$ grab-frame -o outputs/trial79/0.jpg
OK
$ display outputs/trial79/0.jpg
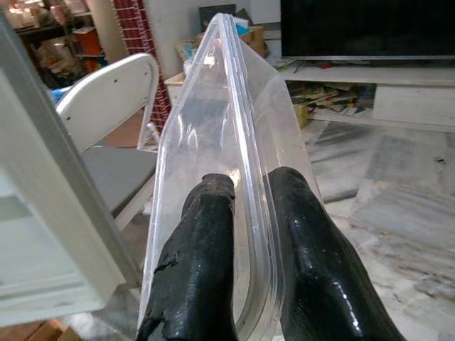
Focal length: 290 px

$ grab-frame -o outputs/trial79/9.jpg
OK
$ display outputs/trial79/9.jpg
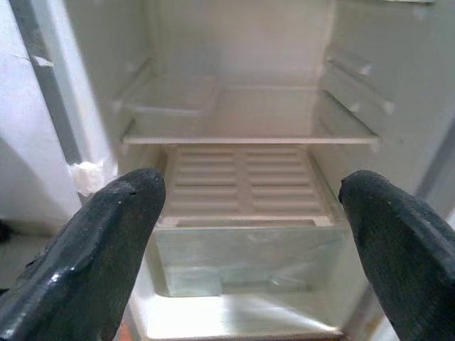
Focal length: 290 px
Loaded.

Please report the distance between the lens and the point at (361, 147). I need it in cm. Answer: 48.6
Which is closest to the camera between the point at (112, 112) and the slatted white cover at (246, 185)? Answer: point at (112, 112)
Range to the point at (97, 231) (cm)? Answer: 6.2
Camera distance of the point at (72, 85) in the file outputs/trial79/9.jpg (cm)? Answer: 26.6
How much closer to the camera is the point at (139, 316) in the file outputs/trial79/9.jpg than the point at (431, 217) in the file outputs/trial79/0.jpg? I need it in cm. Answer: 56.8
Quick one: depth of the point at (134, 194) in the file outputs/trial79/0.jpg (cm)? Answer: 81.1
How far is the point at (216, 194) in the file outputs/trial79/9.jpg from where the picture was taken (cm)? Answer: 56.5
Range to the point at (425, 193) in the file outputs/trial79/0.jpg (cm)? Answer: 118.8
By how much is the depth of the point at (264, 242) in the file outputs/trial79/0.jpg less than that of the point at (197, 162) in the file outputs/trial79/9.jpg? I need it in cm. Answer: 57.1
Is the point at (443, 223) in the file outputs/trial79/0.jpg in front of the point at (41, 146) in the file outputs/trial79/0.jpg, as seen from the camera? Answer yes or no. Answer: No.
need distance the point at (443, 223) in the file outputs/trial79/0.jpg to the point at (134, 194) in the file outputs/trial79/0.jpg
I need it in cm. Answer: 108.3
